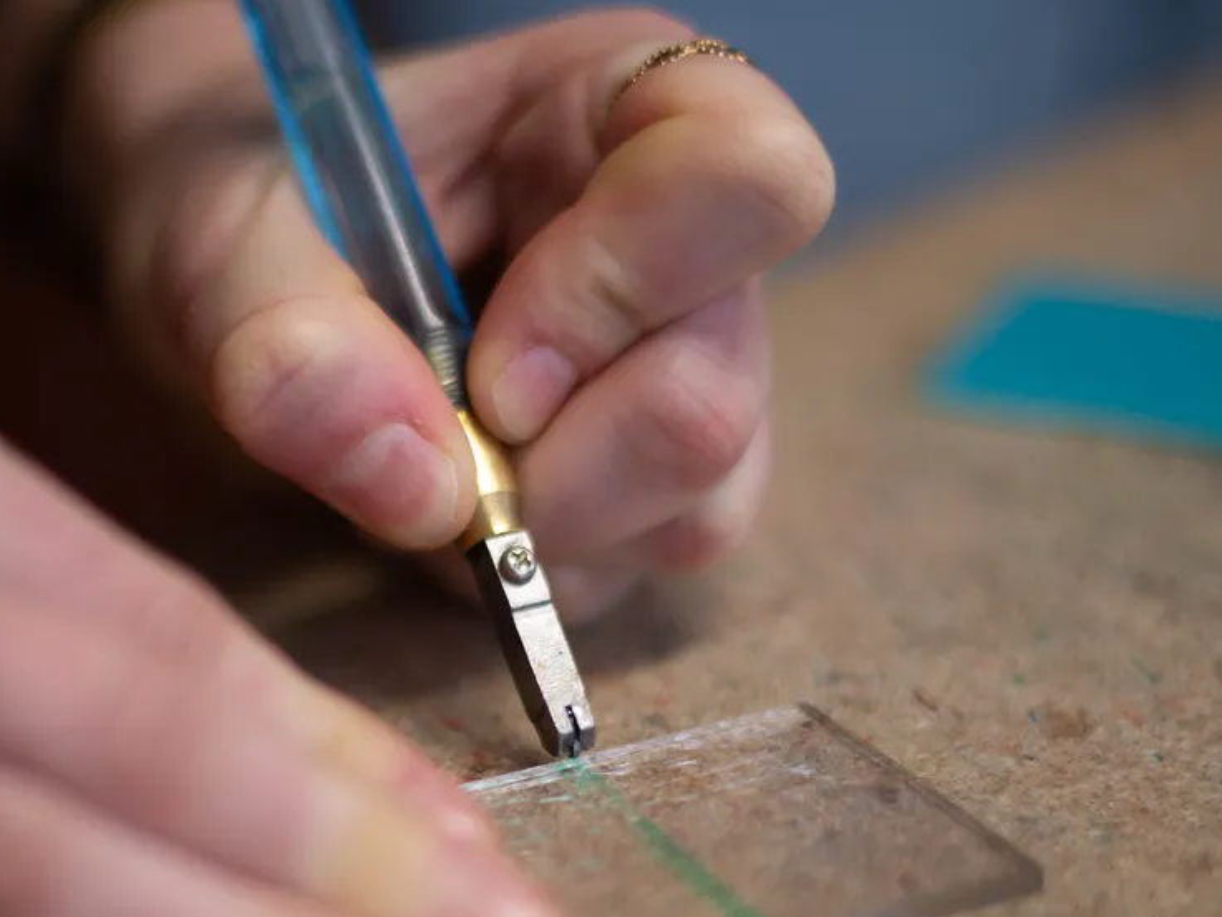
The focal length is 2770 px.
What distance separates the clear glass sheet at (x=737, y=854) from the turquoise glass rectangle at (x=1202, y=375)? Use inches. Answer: Approximately 6.2 in.
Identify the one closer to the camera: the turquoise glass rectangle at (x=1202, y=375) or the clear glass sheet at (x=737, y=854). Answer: The clear glass sheet.
